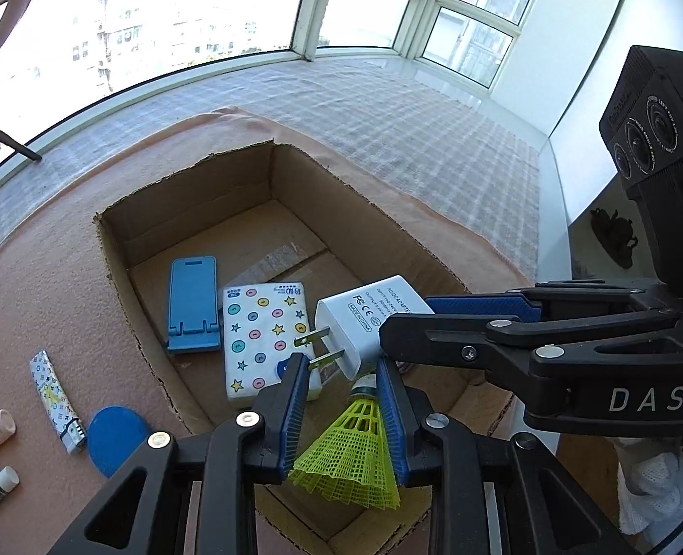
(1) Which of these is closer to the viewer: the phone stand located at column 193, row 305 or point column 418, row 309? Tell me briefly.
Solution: Point column 418, row 309 is in front.
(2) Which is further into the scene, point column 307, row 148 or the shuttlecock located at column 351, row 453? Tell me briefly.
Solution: Point column 307, row 148 is farther.
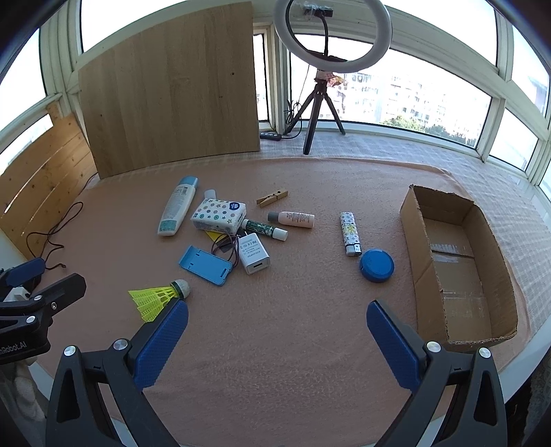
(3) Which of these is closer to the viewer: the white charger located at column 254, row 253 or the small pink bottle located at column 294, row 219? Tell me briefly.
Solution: The white charger is in front.
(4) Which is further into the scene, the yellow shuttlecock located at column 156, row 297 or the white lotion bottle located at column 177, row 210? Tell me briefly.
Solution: The white lotion bottle is farther.
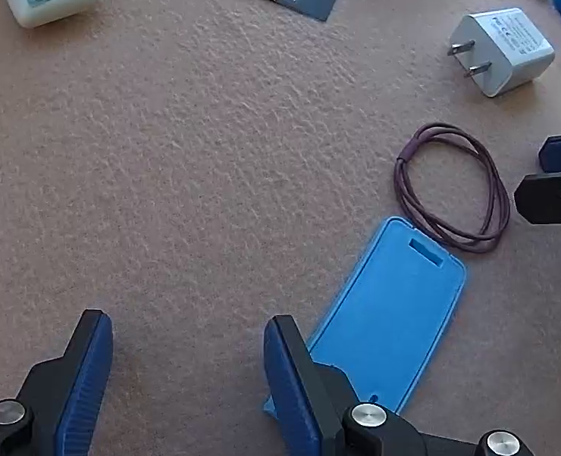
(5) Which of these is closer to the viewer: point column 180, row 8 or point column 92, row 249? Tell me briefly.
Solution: Point column 92, row 249 is in front.
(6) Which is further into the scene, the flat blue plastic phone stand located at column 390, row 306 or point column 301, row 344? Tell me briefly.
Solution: The flat blue plastic phone stand located at column 390, row 306 is farther.
